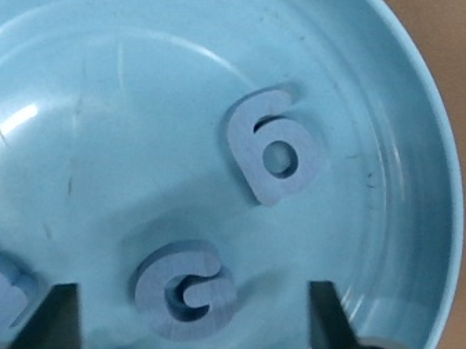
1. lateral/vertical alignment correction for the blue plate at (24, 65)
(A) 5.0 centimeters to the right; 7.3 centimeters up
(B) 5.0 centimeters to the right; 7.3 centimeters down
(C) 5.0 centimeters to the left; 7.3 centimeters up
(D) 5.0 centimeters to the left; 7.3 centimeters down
(C) 5.0 centimeters to the left; 7.3 centimeters up
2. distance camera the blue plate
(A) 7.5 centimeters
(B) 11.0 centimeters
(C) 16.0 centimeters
(C) 16.0 centimeters
